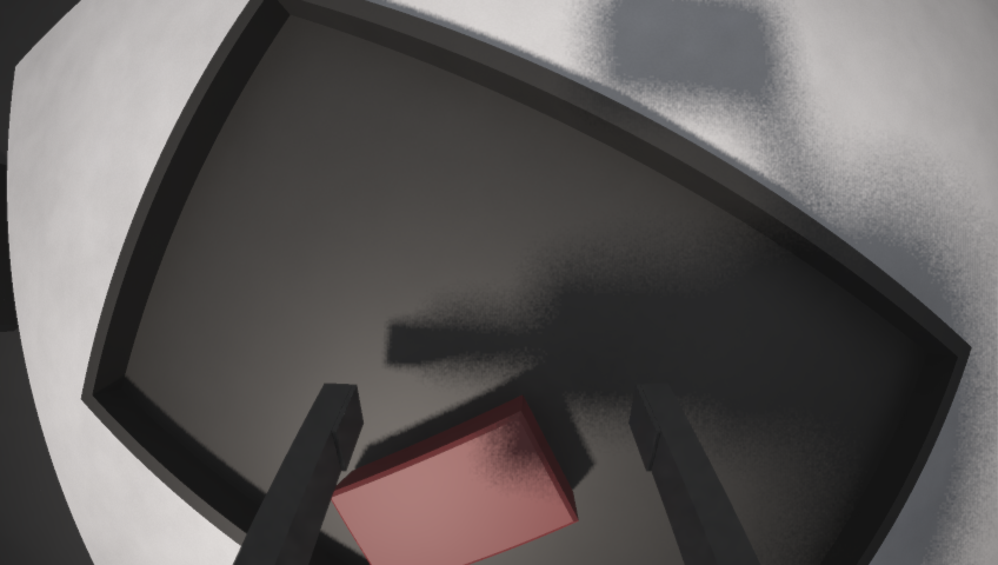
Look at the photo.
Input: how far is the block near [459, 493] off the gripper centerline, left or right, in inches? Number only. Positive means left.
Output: 0.4
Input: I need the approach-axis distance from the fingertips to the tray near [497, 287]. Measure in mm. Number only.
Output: 36
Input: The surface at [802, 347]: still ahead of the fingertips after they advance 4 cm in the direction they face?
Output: Nope.
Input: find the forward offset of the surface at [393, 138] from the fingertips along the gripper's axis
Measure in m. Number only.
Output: 0.058
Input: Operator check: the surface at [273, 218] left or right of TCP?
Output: left
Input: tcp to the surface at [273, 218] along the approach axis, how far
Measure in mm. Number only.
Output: 51
